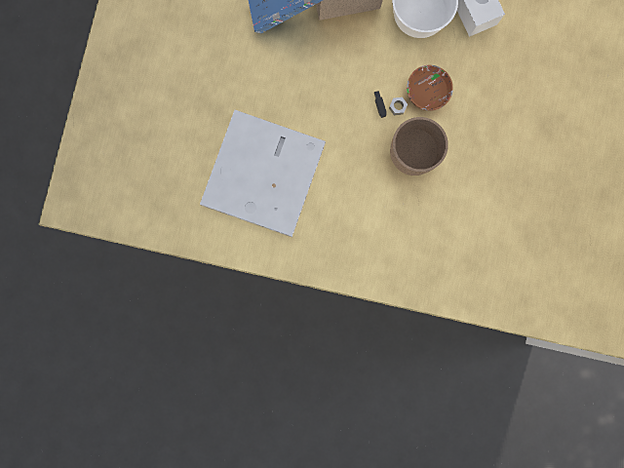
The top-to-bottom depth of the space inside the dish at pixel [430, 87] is 15 millimetres.
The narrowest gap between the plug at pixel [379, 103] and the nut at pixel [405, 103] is 7 millimetres.
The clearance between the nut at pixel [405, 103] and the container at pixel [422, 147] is 23 millimetres.
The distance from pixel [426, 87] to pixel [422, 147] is 103 millimetres.
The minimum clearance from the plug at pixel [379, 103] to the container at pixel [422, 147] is 33 millimetres.
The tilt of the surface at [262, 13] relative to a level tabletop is 40 degrees.
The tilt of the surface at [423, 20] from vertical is 90 degrees.
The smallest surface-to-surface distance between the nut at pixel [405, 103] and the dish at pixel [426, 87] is 8 millimetres.
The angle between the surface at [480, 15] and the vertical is 90 degrees.
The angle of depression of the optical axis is 85 degrees.
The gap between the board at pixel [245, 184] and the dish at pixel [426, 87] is 155 millimetres.
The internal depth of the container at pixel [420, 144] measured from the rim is 49 millimetres.
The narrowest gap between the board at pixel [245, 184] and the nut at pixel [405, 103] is 121 millimetres.
